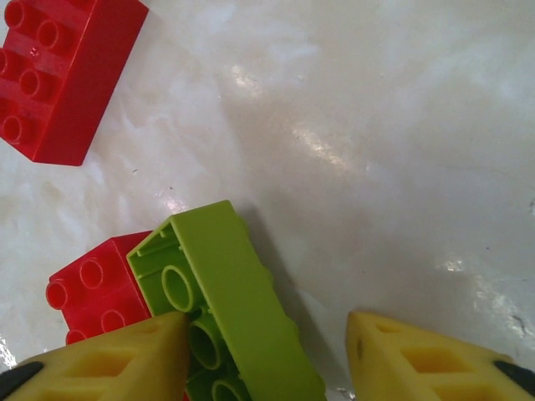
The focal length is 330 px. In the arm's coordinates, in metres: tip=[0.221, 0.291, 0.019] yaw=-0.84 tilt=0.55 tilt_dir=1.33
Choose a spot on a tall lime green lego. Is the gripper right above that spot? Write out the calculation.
Tall lime green lego: at (197, 266)
Spot straight below the gripper: (269, 328)
Error right in the picture ~ -0.011 m
Error up in the picture ~ 0.021 m
Picture right, in the arm's axes = (cos(yaw), sin(yaw)) = (cos(-0.84), sin(-0.84)) = (0.667, -0.745)
Picture up, in the arm's axes = (-sin(yaw), cos(yaw)) = (0.745, 0.667)
Move = error right * picture right + error up * picture up = -0.011 * (0.667, -0.745) + 0.021 * (0.745, 0.667) = (0.008, 0.022) m
Goal = tip + move = (0.221, 0.291) + (0.008, 0.022) = (0.229, 0.313) m
Distance to move = sqrt(0.008**2 + 0.022**2) = 0.023 m
Lined up (within 0.02 m)? 0.023 >= 0.02, so no
